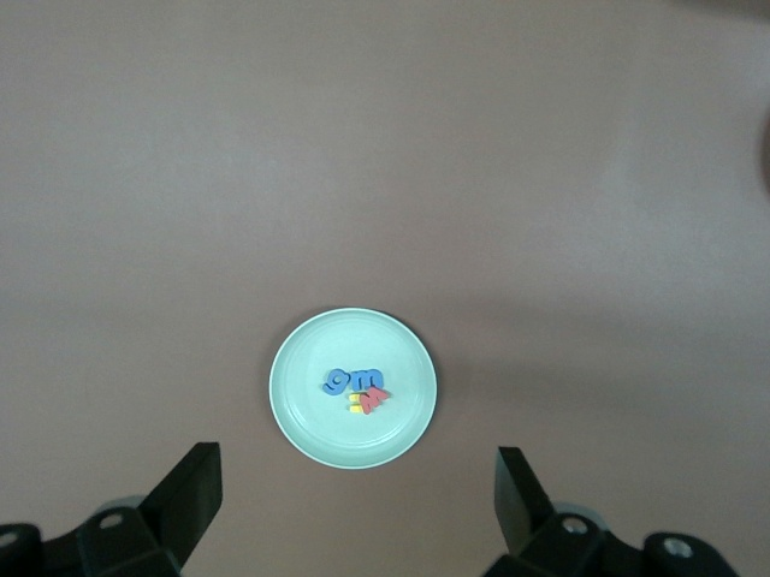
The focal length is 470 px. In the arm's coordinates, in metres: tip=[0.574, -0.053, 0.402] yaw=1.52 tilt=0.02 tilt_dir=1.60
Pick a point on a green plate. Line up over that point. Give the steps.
Green plate: at (345, 339)
Where the gripper would land: (373, 317)
Error right in the picture ≈ -0.035 m
Error up in the picture ≈ -0.028 m
Picture right, in the arm's axes = (cos(yaw), sin(yaw)) = (cos(1.52), sin(1.52)) = (0.051, 0.999)
Picture up, in the arm's axes = (-sin(yaw), cos(yaw)) = (-0.999, 0.051)
Move = error right * picture right + error up * picture up = -0.035 * (0.051, 0.999) + (-0.028) * (-0.999, 0.051) = (0.026, -0.036) m
Goal = tip + move = (0.574, -0.053) + (0.026, -0.036) = (0.600, -0.089) m
Length of the move = sqrt(0.026^2 + (-0.036)^2) = 0.044 m
Lined up already (within 0.02 m)? 0.044 >= 0.02, so no
